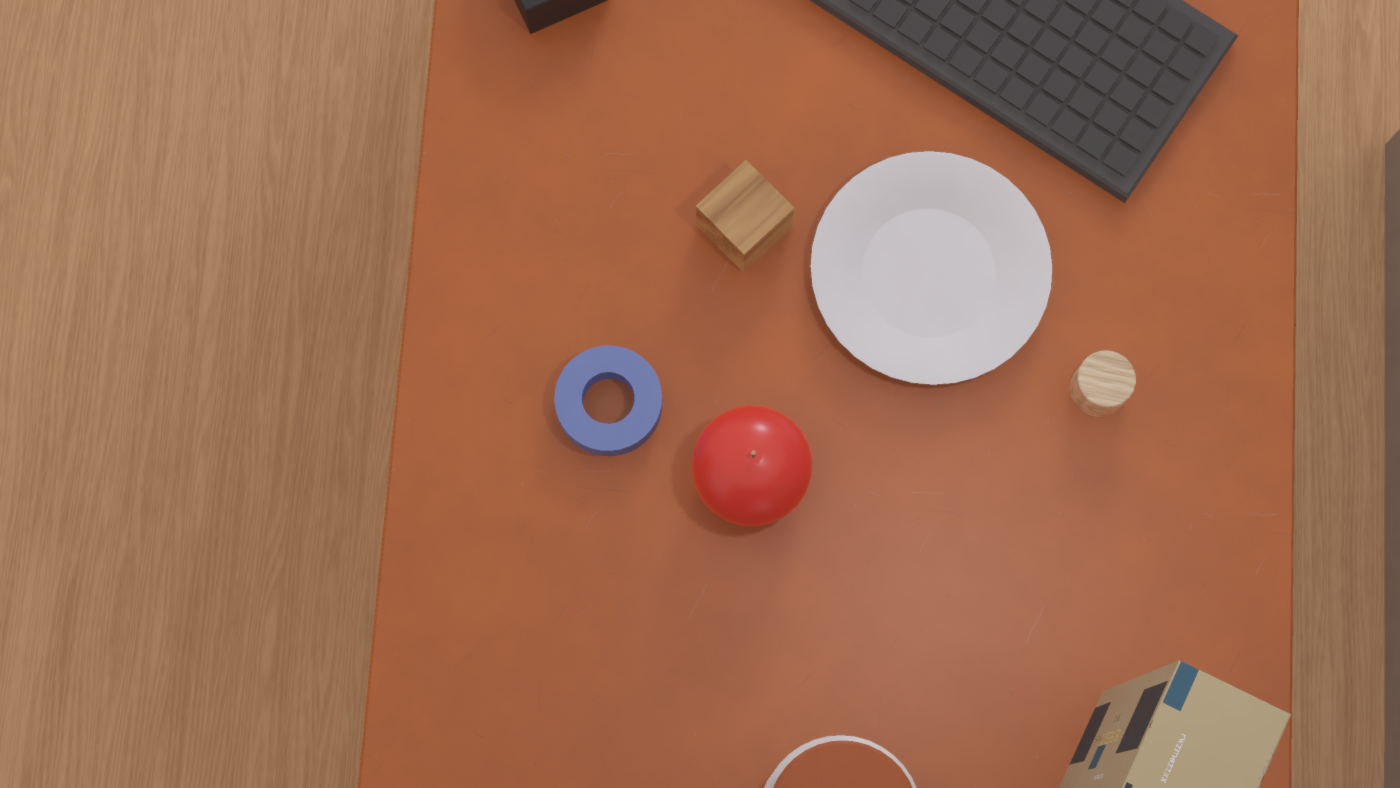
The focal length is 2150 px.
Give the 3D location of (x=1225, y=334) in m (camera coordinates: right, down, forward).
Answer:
(0.324, -0.037, 1.326)

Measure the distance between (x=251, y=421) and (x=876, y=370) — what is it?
2.791 ft

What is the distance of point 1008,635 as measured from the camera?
4.227 feet

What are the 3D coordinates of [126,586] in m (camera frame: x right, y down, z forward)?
(-0.522, 0.175, 1.961)

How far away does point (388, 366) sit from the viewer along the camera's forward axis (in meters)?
2.002

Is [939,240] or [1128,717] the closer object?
[1128,717]

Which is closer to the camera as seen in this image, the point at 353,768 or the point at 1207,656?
the point at 1207,656

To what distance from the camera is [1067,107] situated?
1.342 meters

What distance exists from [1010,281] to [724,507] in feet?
0.764

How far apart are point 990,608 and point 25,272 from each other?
3.662 ft

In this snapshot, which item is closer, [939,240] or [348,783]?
[939,240]

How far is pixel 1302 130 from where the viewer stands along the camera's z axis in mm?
2046

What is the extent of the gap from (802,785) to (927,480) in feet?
0.764

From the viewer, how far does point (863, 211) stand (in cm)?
133.2

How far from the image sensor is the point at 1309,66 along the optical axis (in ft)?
6.755

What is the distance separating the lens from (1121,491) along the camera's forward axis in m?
1.306

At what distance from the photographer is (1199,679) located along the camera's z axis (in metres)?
1.068
